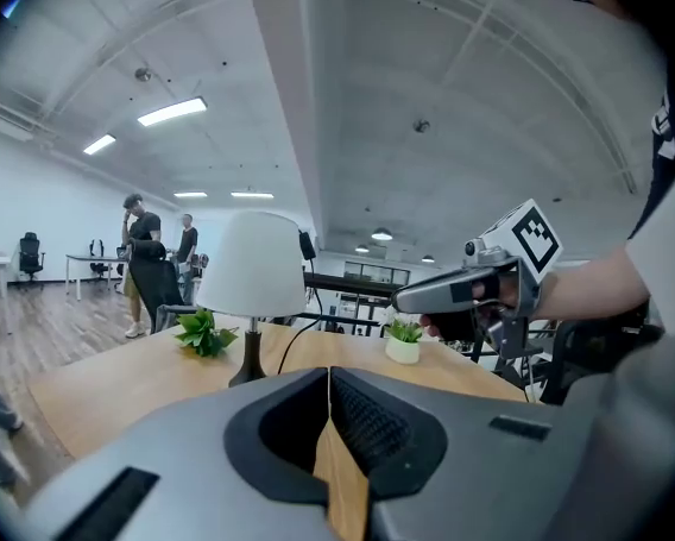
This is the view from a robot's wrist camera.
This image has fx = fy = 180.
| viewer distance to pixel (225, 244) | 10.7 inches |
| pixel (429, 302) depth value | 6.7 inches |
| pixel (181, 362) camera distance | 14.1 inches |
